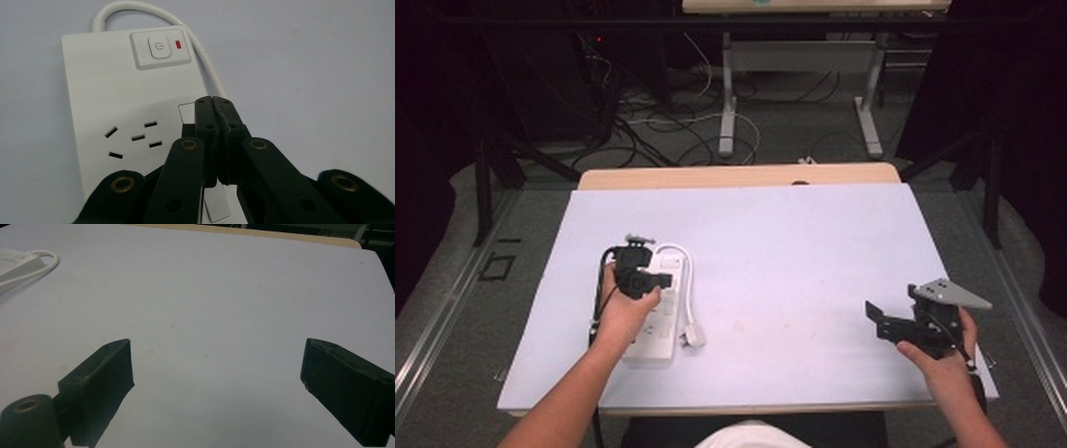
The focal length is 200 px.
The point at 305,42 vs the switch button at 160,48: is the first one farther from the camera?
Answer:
yes
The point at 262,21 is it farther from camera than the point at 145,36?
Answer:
yes
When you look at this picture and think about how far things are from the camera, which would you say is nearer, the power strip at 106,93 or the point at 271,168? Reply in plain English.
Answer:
Between the power strip at 106,93 and the point at 271,168, the one closer to the camera is the point at 271,168.
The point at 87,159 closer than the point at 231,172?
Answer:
no
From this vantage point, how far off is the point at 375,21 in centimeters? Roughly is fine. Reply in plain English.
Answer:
The distance from the camera to the point at 375,21 is 25 centimetres.
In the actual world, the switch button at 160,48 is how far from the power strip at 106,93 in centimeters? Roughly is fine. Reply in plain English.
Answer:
Between the switch button at 160,48 and the power strip at 106,93, the distance is 5 centimetres.
